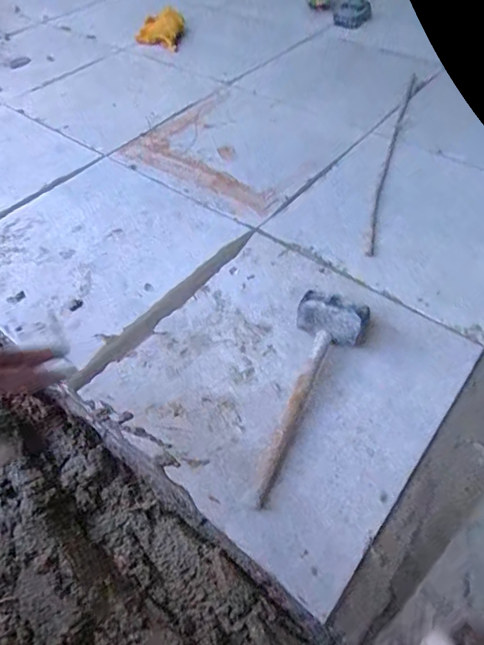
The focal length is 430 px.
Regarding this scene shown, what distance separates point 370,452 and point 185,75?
109.1cm

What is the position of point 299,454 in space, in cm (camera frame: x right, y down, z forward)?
(6.7, 15.4, 50.3)

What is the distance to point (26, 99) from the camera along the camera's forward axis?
3.758 feet

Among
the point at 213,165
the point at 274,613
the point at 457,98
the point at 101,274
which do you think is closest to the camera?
the point at 274,613

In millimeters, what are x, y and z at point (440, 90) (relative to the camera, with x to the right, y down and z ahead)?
(491, -574, 1069)

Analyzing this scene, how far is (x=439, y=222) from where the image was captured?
74.9cm

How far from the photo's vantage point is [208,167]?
35.83 inches

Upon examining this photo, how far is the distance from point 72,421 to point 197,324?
0.211 m

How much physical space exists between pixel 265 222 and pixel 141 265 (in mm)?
233

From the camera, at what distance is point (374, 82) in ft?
3.505

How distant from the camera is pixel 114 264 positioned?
72.5 cm

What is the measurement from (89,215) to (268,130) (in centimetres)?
44.1

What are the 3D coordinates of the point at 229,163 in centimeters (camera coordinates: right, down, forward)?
(-2.7, -33.4, 91.1)

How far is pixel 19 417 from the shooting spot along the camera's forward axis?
571mm

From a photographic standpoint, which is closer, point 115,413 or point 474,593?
point 474,593

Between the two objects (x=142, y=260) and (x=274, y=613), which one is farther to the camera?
(x=142, y=260)

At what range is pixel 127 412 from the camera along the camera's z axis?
550 mm

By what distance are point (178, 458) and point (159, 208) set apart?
487 mm

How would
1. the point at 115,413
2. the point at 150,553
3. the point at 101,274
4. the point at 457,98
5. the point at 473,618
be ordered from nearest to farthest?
the point at 473,618
the point at 150,553
the point at 115,413
the point at 101,274
the point at 457,98

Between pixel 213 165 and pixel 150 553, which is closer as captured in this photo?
pixel 150 553

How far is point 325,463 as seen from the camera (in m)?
0.498

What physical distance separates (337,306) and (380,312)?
0.305ft

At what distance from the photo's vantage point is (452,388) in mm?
556
